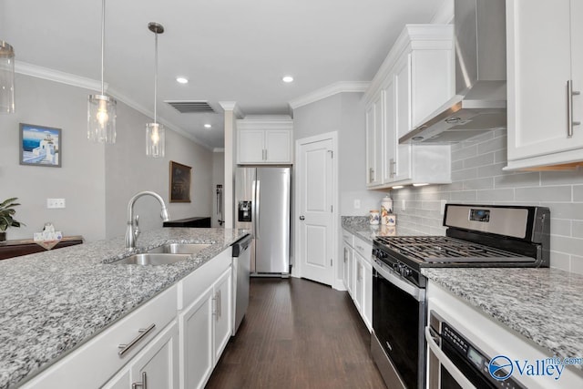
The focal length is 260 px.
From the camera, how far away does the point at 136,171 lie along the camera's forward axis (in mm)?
4176

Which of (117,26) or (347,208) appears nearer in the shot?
(117,26)

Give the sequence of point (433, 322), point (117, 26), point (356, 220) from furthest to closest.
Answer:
point (356, 220), point (117, 26), point (433, 322)

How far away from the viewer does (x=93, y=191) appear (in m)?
3.38

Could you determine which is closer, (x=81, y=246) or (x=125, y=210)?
(x=81, y=246)

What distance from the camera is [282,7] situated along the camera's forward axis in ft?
6.74

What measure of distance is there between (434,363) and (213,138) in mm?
6282

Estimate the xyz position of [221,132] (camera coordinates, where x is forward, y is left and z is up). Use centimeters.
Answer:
(582, 155, 138)

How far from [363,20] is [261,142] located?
102 inches

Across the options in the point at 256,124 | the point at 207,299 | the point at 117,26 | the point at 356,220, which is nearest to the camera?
the point at 207,299

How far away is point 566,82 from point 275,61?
2.53 meters

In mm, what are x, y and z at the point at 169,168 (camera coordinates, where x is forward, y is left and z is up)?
(5230, 2431, 510)

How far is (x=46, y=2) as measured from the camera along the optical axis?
201 centimetres

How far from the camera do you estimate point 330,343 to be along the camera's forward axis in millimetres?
2133

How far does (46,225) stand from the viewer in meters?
2.98

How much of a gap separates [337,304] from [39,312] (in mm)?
2657

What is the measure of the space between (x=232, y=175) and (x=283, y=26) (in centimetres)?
238

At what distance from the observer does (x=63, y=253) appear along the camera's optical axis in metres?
1.44

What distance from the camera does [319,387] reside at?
165 cm

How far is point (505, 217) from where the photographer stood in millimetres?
1383

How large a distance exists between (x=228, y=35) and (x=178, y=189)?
12.9 ft

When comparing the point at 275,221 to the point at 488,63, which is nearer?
the point at 488,63

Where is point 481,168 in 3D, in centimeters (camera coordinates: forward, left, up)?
(165, -120, 17)
